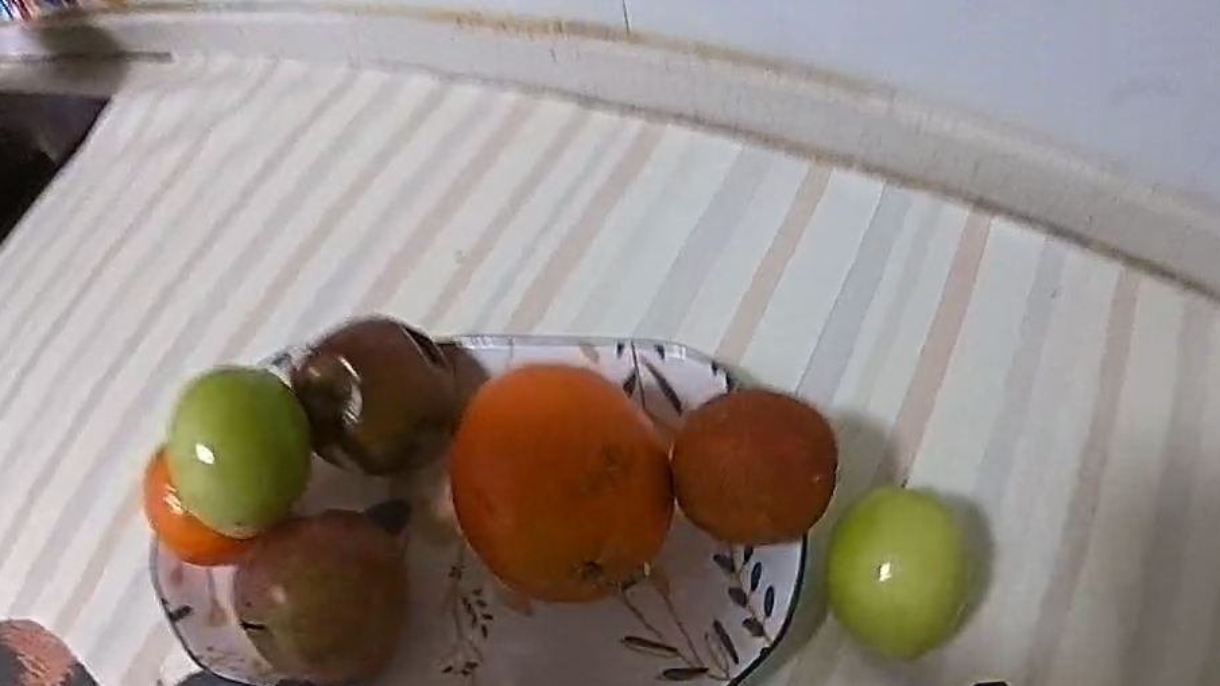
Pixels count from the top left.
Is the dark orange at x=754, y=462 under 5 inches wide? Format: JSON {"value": true}
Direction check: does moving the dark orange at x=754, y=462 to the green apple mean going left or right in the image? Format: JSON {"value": "left"}
